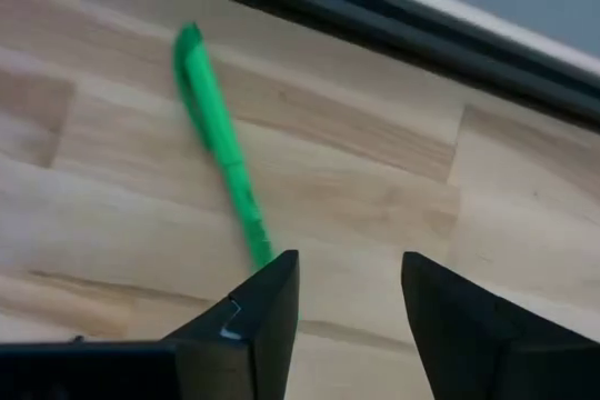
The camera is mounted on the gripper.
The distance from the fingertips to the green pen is 11.7 cm.
